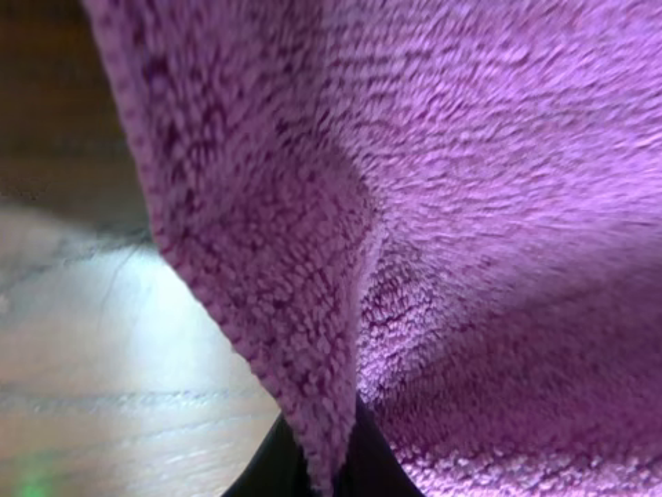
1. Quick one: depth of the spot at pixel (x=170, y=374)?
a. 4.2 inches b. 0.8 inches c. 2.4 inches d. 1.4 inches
a.
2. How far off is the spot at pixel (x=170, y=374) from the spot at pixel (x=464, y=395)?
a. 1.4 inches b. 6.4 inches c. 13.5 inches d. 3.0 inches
d.
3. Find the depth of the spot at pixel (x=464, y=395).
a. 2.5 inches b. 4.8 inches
b.
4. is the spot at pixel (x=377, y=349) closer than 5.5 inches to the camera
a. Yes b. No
a.
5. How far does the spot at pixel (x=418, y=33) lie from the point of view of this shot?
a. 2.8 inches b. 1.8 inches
a.
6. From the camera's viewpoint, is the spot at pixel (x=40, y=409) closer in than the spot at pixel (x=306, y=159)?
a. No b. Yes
a.
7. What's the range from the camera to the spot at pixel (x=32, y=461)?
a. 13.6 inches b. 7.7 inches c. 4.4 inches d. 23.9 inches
c.
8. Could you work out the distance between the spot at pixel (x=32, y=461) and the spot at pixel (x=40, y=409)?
1.0 inches
